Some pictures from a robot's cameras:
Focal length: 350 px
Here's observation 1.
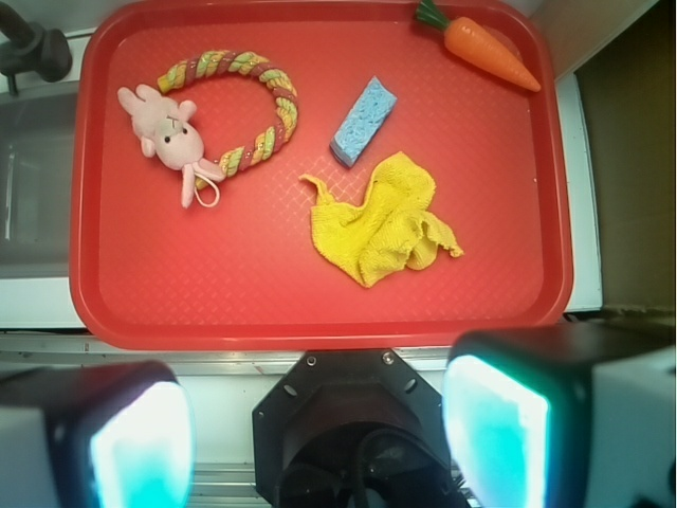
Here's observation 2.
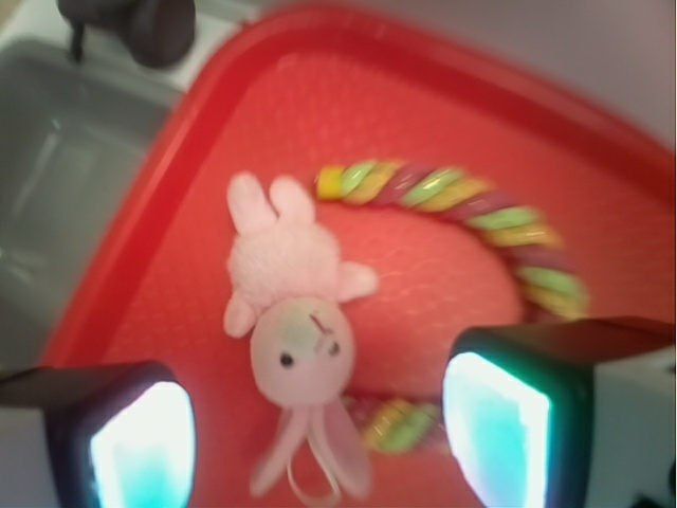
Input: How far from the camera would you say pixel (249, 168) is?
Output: 15.3 centimetres
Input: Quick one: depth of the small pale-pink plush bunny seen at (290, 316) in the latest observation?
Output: 10.1 centimetres
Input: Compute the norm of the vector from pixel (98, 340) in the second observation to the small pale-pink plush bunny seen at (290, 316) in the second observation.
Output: 9.3 centimetres
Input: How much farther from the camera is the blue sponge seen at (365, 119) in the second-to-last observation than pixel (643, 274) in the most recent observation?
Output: 13.4 centimetres
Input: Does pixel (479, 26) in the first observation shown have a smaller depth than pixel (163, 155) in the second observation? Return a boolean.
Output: False
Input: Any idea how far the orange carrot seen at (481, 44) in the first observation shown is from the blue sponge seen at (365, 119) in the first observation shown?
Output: 12.3 centimetres
